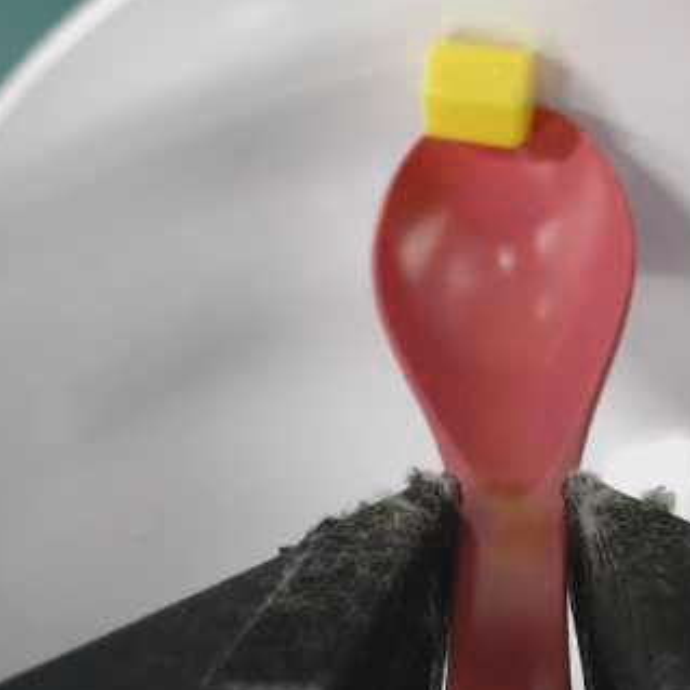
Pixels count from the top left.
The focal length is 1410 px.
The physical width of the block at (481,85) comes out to 0.015 m.
